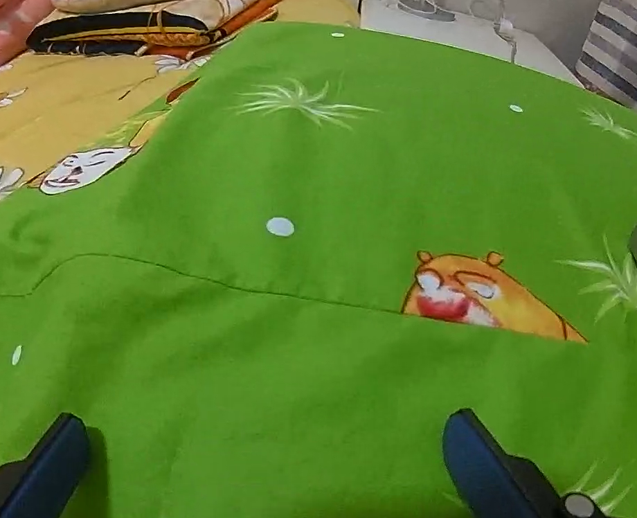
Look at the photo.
Q1. Camera-to-spot at pixel (41, 90) range?
A: 100 cm B: 35 cm C: 59 cm D: 20 cm
A1. C

Q2. Straight-line distance, the spot at pixel (409, 104) to the spot at pixel (443, 488)?
A: 21 cm B: 39 cm
A2. A

Q3. Depth estimate for the spot at pixel (314, 120), please.
A: 21 cm B: 188 cm C: 44 cm D: 91 cm
A3. A

Q4. Which is closer: the spot at pixel (120, 186), the spot at pixel (443, 488)?
A: the spot at pixel (120, 186) B: the spot at pixel (443, 488)
A4. B

Q5. distance camera the spot at pixel (291, 412)
A: 5 cm B: 2 cm C: 24 cm D: 11 cm
A5. D

Q6. Measure the spot at pixel (370, 441) to the spot at pixel (41, 90), straight line.
A: 35 cm B: 77 cm C: 52 cm D: 114 cm
A6. B

Q7. Compute the depth difference, the spot at pixel (409, 104) minus the spot at pixel (370, 441).
A: 21 cm B: 13 cm
A7. B

